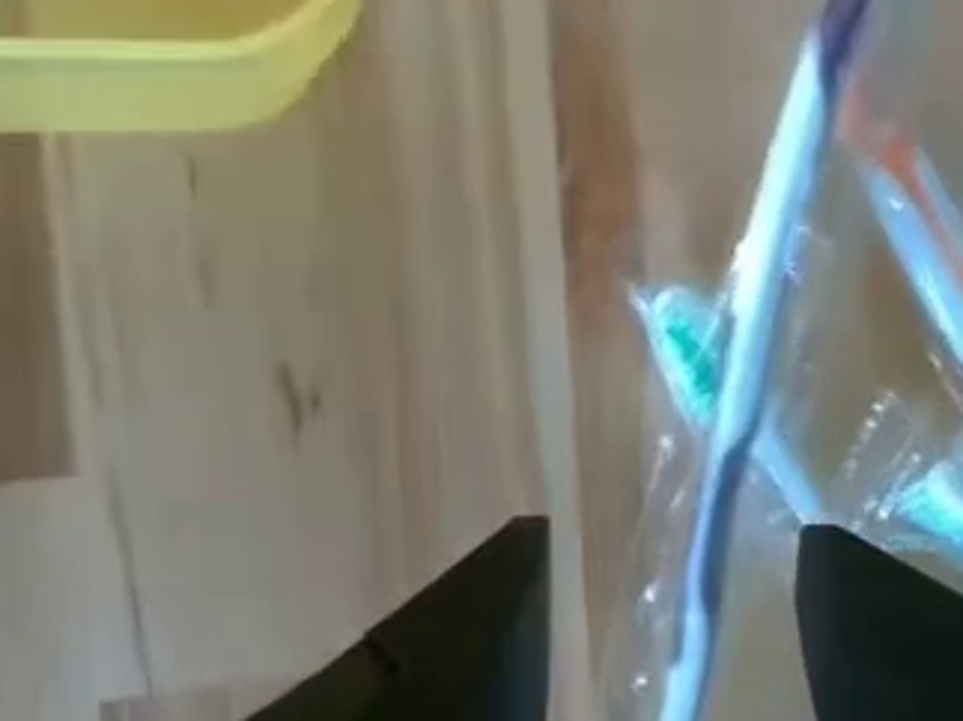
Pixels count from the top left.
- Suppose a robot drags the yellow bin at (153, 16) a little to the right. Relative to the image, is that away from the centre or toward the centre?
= toward the centre
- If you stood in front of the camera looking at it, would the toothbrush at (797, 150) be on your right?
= no
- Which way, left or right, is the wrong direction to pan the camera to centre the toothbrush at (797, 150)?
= left
